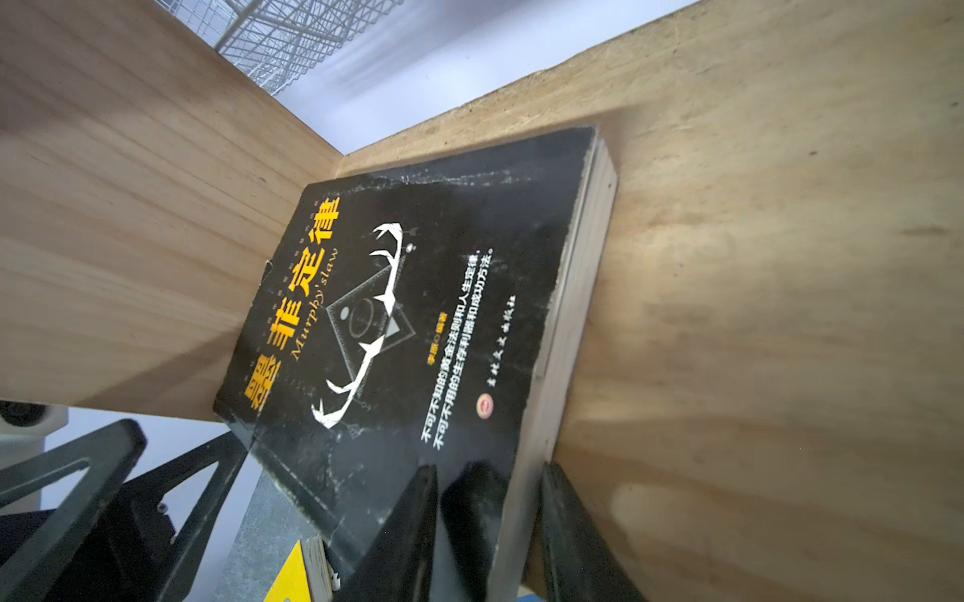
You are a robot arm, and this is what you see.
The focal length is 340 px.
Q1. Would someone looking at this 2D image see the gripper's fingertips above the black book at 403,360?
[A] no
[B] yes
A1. [A]

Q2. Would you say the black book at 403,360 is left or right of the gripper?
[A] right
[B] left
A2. [B]

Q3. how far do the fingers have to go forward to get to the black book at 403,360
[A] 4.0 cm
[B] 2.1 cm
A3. [A]

